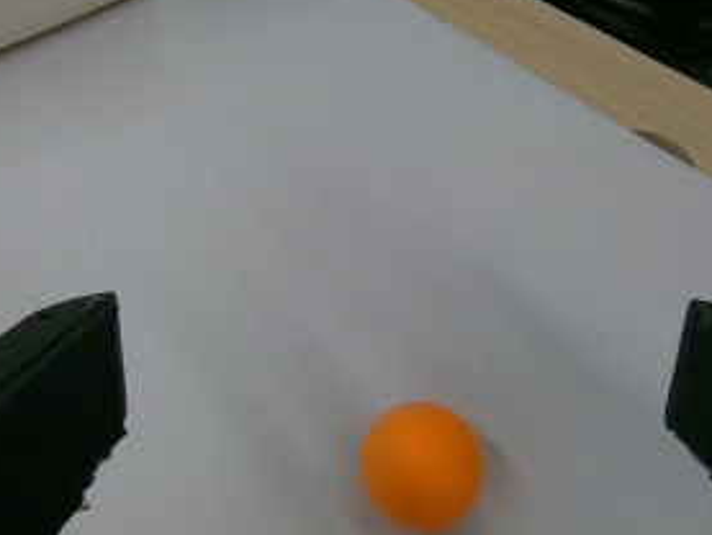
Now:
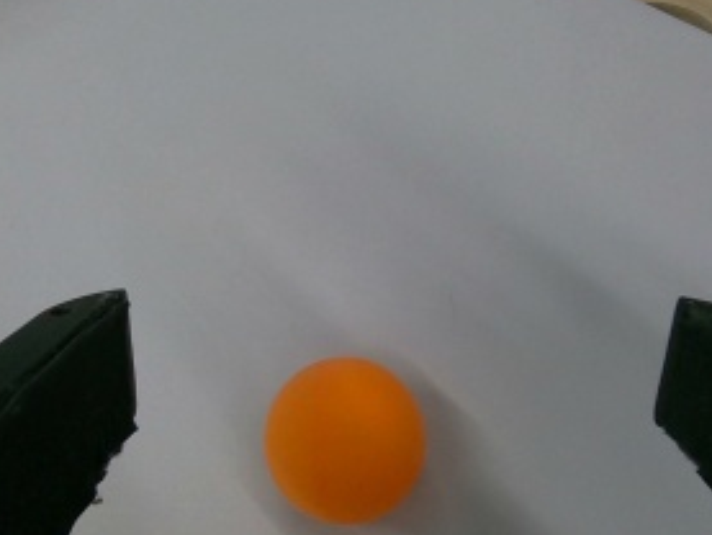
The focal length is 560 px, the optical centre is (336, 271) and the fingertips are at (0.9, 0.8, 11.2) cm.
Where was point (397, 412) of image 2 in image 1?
[463, 444]
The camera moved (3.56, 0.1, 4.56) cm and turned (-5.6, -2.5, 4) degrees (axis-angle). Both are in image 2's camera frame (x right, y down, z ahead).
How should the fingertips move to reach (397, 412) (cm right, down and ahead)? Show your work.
Match in image 1: (463, 444)
Lens distortion: small
Without the rotation = (463, 444) rotated by (5.6, 2.5, -4) degrees = (495, 377)
Parallax in x = 495 − 397 = 98 px
Pixels from centre = 495 − 336 = 159 px
Depth = (focal length × move right − pixels from centre × move ahead) ÷ parallax = (560 × 3.56 − 159 × 4.56) ÷ 98 = (1993.6 − 725.04) ÷ 98 = 1268.56 ÷ 98 = 12.9 cm
Right of the camera = (x − centre x) × depth ÷ focal length = (397 − 336) × 12.9 ÷ 560 = 1.4 cm
Down from the camera = (y − centre y) × depth ÷ focal length = (412 − 271) × 12.9 ÷ 560 = 3.2 cm
Offset = (right, down, depth) − fingertips = (1.4, 3.2, 12.9) − (0.9, 0.8, 11.2) = (0.5, 2.4, 1.7) cm
If I closed now, would that point be between the fingertips? no
